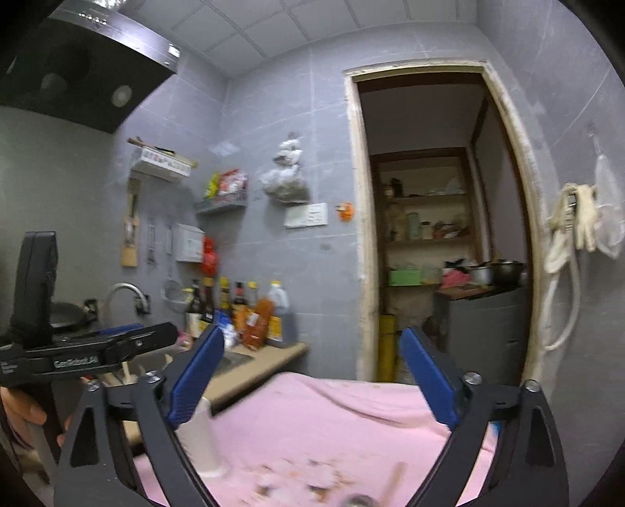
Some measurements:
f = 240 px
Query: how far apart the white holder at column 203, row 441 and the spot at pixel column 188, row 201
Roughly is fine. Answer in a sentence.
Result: The distance of the white holder at column 203, row 441 from the spot at pixel column 188, row 201 is about 106 centimetres.
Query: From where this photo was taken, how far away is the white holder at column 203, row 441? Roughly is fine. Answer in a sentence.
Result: From the lens, the white holder at column 203, row 441 is about 21 centimetres away.
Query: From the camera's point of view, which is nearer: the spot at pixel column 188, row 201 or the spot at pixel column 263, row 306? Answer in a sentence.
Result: Weighing the spot at pixel column 188, row 201 against the spot at pixel column 263, row 306 for camera distance, the nearer is the spot at pixel column 263, row 306.
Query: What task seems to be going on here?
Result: Someone seems to be using a hand-held gripper over a table in a kitchen, perhaps to tidy up or handle something on it.
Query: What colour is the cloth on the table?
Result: Light pink
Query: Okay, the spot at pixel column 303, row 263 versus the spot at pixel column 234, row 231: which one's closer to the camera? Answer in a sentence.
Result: Comparing the spot at pixel column 303, row 263 with the spot at pixel column 234, row 231, the nearer to the camera is the spot at pixel column 303, row 263.
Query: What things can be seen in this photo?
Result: There are bottles on a counter, a faucet, a range hood, a wall shelf, hanging bags, a cloth-covered table, gloves hung on the wall, and a doorway to a room with shelves.
